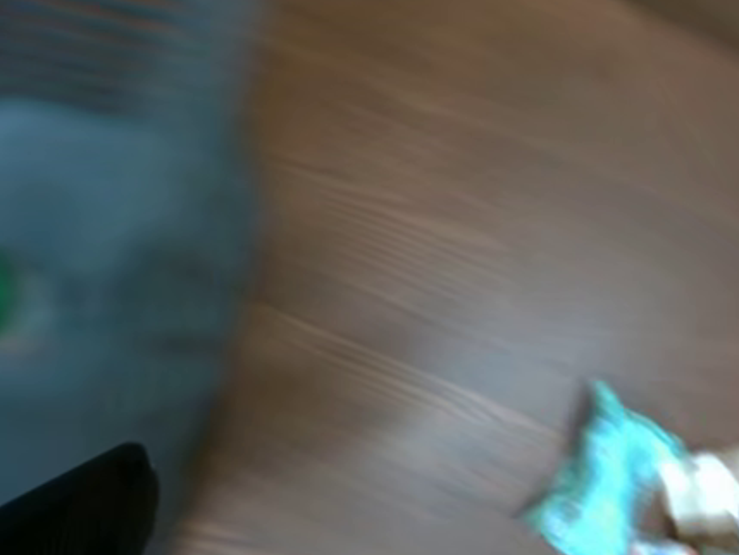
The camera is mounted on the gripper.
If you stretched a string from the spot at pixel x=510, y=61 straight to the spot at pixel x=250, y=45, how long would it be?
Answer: about 8.7 inches
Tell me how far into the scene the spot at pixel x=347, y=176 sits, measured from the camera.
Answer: about 18.2 inches
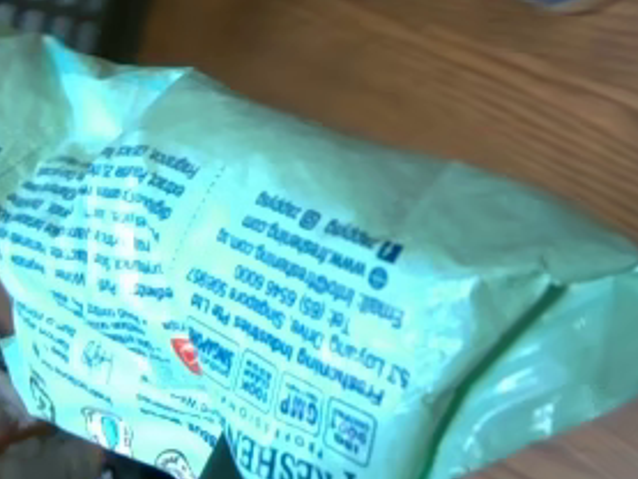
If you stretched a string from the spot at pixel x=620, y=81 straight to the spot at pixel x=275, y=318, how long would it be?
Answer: about 12.0 inches
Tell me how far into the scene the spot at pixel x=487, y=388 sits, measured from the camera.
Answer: about 2.8 inches
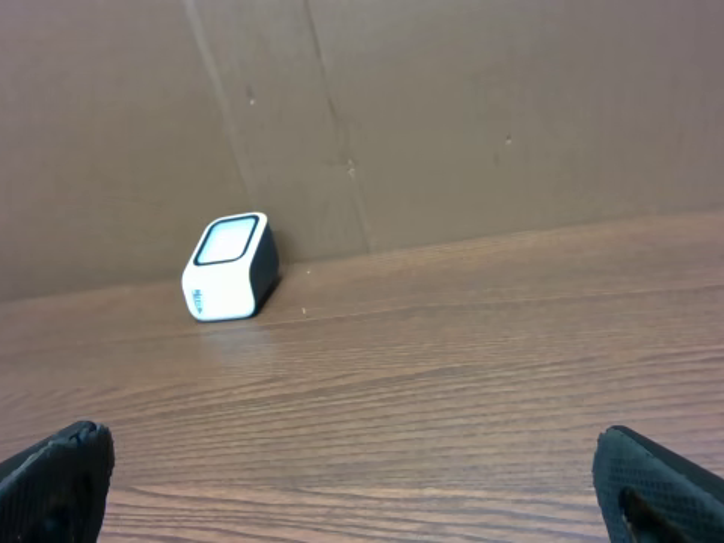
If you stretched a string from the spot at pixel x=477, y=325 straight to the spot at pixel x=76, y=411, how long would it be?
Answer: about 15.8 inches
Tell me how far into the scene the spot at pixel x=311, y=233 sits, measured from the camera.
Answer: about 26.6 inches
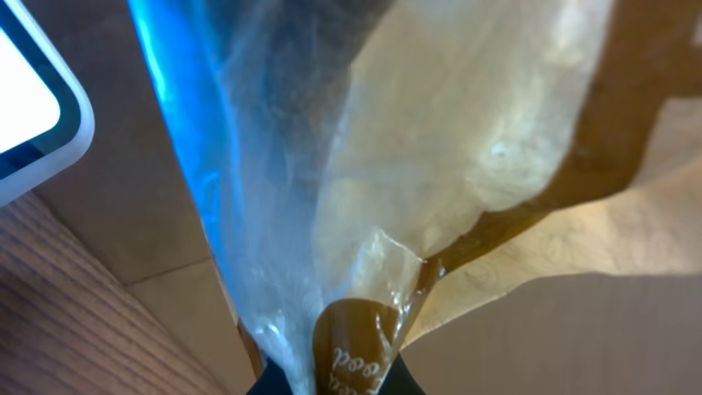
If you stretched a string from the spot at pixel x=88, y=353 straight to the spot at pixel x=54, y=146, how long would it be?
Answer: about 5.3 inches
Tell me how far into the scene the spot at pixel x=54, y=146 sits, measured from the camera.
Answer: about 4.7 inches
